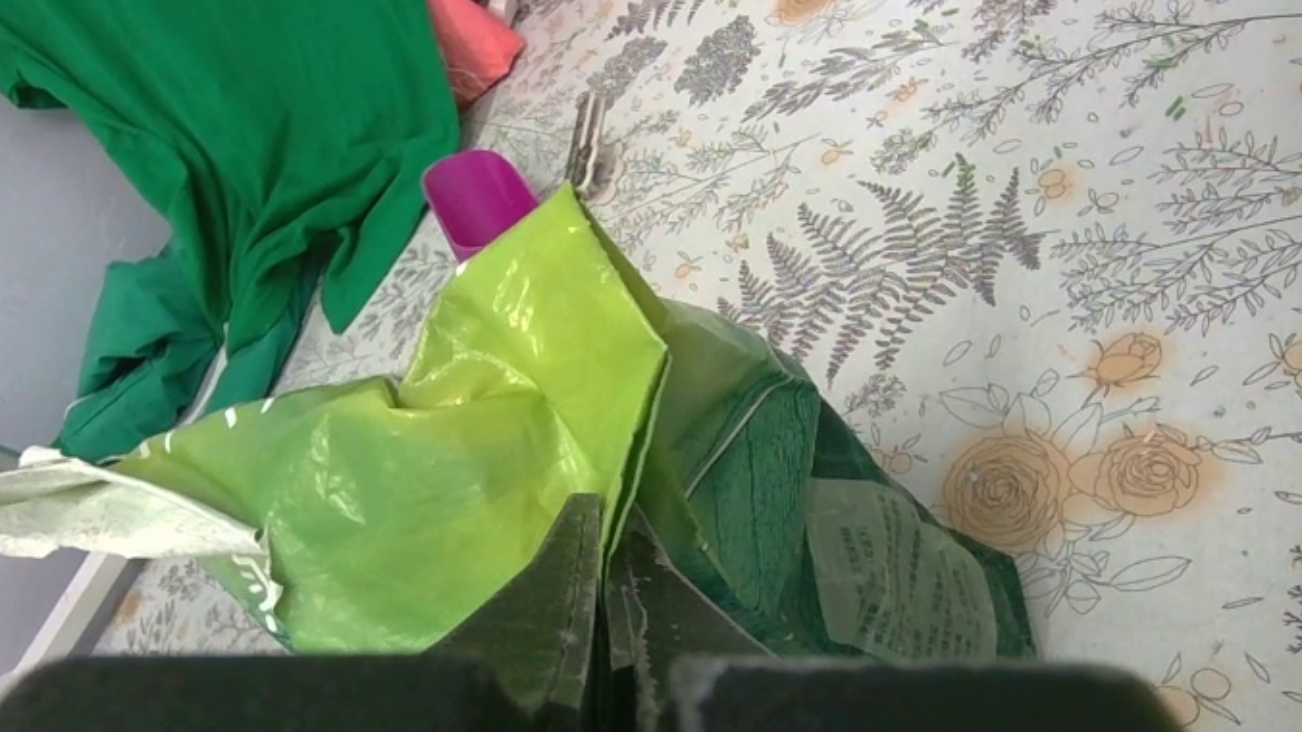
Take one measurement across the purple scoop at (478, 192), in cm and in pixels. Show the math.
Real size ≈ 5.8 cm
Endpoints: (438, 220), (515, 168)
Size in pixels = √((515 - 438)² + (220 - 168)²) = 93 px
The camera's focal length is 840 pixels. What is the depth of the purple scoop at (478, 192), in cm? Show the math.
Distance from the camera = focal length · real size / size in pixels = 840 · 5.8 / 93 = 52.4 cm
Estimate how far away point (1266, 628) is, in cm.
21.5
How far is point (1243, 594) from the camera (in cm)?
22.1
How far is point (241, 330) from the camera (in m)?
0.682
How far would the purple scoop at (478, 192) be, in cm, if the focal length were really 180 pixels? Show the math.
Distance from the camera = focal length · real size / size in pixels = 180 · 5.8 / 93 = 11.2 cm
